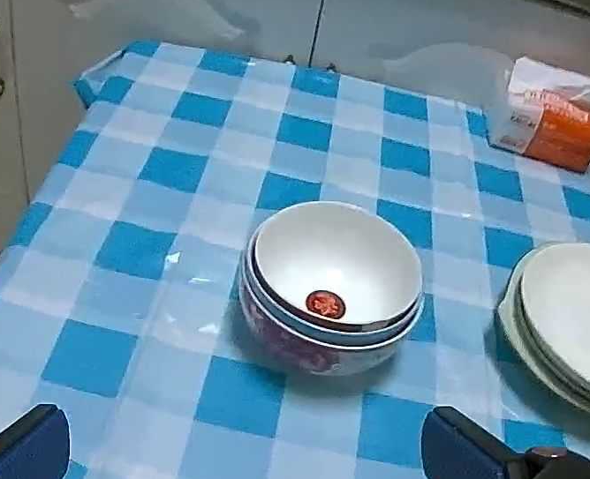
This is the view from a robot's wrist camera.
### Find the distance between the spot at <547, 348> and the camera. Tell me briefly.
From the lens, the spot at <547, 348> is about 16.9 in away.

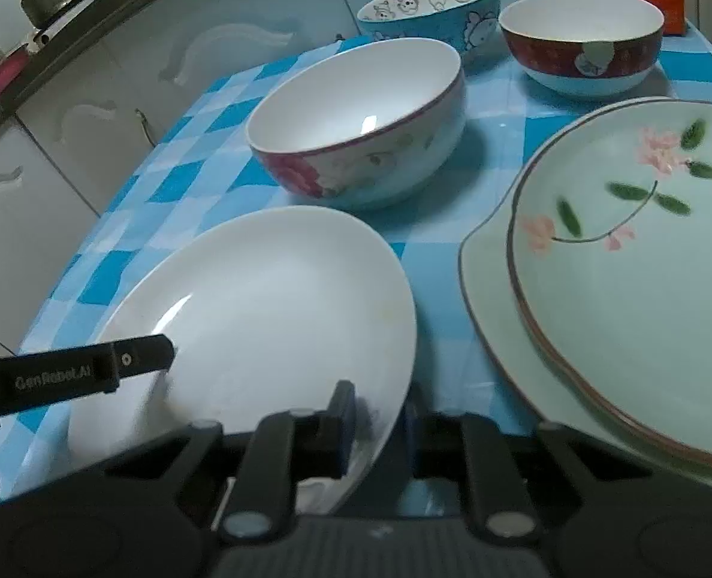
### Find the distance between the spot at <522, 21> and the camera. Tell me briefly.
From the lens, the spot at <522, 21> is about 9.7 in away.

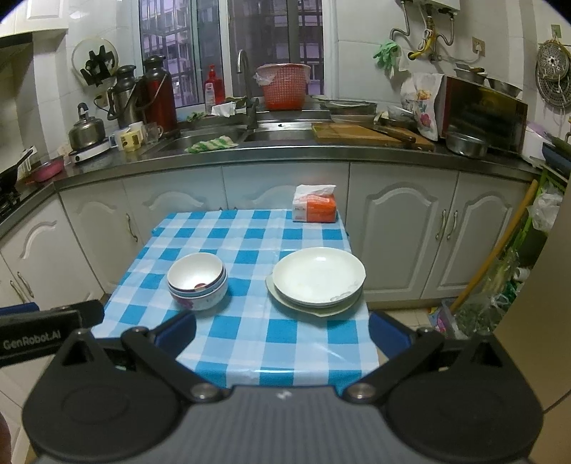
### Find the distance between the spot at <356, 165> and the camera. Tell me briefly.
From the lens, the spot at <356, 165> is about 27.9 in away.

